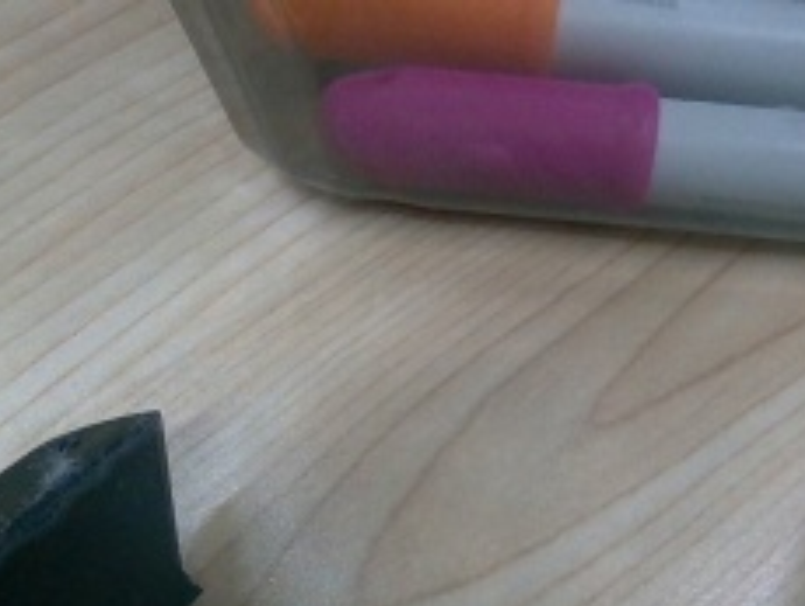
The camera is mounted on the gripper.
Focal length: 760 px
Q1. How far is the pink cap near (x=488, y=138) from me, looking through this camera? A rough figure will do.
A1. About 10 cm.

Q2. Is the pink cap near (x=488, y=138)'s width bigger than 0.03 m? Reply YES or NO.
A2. NO.

